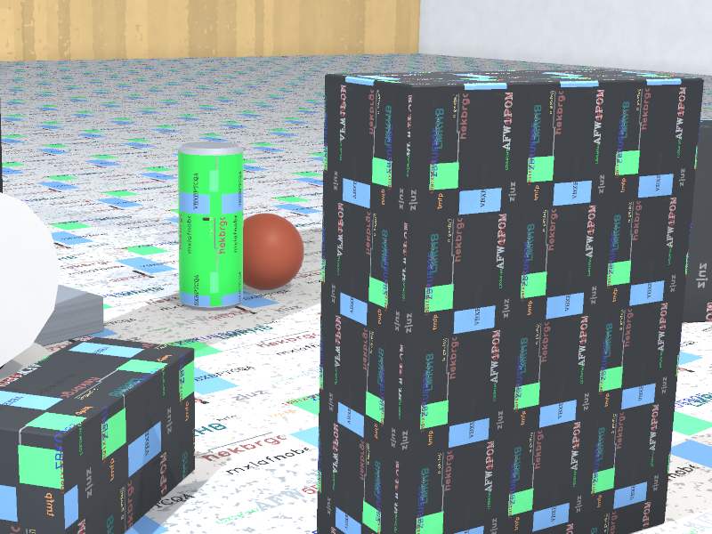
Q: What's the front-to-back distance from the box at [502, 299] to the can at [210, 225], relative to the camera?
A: 447 mm.
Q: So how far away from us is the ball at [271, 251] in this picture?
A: 1013 mm.
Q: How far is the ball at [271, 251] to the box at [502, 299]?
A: 521 mm.
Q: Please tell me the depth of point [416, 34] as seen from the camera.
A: 5404 mm.
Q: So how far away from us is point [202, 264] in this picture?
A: 965 mm.
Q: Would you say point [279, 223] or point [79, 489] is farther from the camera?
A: Point [279, 223].
